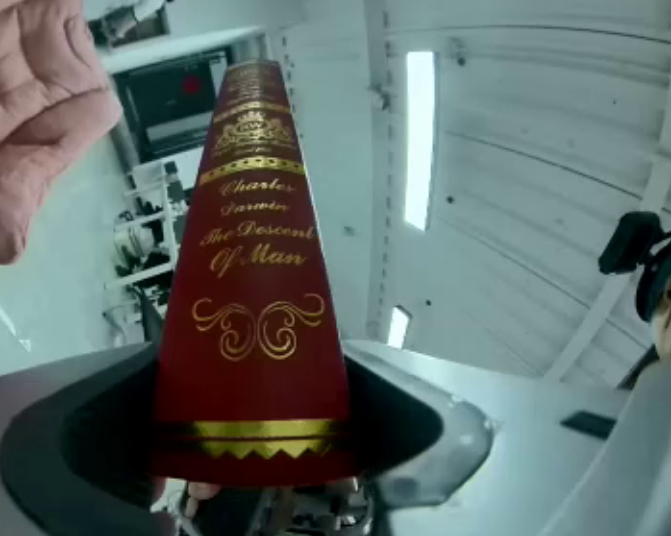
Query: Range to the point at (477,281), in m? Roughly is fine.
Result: 2.41 m
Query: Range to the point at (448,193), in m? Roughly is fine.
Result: 2.28 m
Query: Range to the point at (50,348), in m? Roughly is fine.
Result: 1.16 m
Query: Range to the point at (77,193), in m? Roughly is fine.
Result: 1.92 m
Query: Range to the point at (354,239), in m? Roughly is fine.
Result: 3.70 m
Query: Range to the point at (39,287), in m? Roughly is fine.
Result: 1.17 m
